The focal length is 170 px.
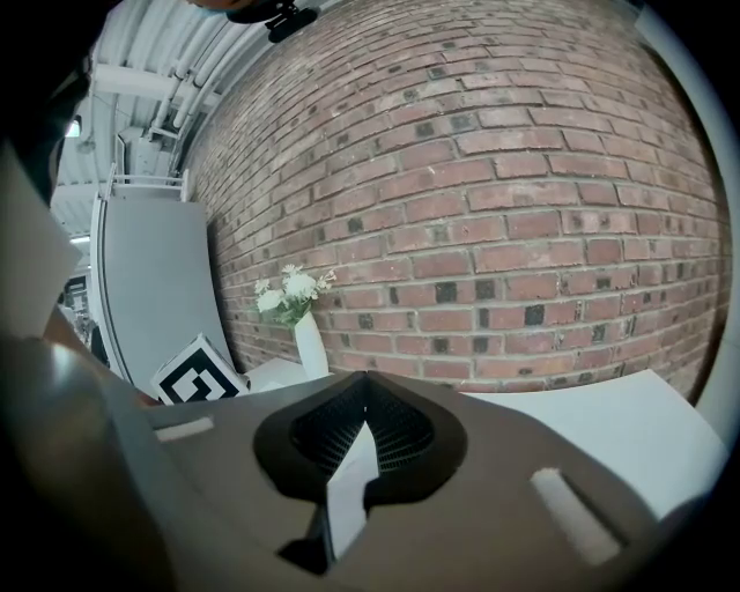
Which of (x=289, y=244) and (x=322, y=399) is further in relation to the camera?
(x=289, y=244)

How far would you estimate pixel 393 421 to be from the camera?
0.236ft

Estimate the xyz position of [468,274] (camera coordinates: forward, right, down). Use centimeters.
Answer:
(31.3, 19.3, -3.1)

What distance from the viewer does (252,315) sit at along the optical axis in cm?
66.4

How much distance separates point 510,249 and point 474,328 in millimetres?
172

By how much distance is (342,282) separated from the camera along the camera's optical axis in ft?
1.427

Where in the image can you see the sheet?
(346, 490)

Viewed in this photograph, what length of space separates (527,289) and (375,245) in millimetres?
328

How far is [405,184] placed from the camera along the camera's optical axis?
33.0cm

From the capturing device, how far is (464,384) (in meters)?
0.349

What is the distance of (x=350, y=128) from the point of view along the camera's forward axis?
351 millimetres

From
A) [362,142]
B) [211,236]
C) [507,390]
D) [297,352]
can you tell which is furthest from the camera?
[211,236]

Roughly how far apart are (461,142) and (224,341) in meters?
1.166

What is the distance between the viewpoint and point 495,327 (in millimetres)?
306

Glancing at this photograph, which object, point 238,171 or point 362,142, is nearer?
point 362,142

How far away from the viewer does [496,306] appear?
0.983ft

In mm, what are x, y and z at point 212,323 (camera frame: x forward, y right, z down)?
(666, -758, 158)

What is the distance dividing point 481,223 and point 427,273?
144mm
